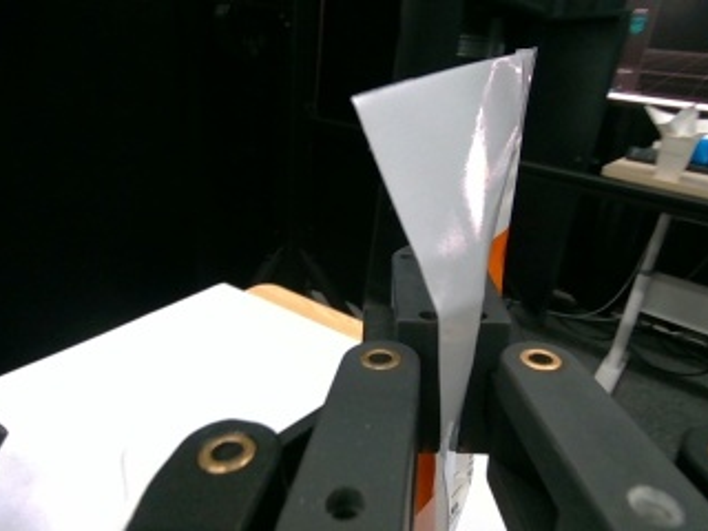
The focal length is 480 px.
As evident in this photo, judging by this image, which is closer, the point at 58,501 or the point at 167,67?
the point at 58,501

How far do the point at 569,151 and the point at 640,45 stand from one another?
1.150 ft

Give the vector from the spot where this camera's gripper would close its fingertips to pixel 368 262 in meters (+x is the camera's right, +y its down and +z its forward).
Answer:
(0.035, -0.018, 1.517)

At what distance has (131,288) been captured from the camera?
1178 millimetres

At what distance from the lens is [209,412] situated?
1.439 ft

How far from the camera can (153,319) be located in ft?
1.87

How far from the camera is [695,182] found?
3.332ft

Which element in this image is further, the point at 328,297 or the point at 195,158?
the point at 328,297

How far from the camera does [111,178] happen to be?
1.06 metres

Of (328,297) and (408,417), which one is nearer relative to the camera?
(408,417)

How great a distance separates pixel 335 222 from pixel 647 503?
5.149ft

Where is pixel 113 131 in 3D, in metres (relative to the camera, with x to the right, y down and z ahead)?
(-0.494, -0.278, 1.032)

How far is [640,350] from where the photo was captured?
1720mm

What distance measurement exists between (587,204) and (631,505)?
1.97 meters

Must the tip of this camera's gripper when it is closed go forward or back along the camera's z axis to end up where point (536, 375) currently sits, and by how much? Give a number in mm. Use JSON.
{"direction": "back", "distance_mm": 45}

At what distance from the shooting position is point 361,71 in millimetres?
1375

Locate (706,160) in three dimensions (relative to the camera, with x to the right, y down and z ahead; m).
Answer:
(0.865, -0.258, 1.106)

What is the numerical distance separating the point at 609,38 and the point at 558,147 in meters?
0.34

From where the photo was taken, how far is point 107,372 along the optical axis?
483mm

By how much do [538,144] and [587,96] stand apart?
245 millimetres

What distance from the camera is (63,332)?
3.521ft

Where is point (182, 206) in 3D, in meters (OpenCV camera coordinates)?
(-0.421, -0.146, 1.225)

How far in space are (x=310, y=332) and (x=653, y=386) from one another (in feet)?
4.86

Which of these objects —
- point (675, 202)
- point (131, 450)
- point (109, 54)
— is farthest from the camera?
point (109, 54)

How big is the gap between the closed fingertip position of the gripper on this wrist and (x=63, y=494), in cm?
37.1

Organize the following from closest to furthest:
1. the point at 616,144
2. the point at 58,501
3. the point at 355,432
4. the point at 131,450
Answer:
the point at 355,432, the point at 131,450, the point at 58,501, the point at 616,144

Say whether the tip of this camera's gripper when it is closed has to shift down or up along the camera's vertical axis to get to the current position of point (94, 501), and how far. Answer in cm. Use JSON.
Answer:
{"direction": "down", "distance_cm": 16.2}
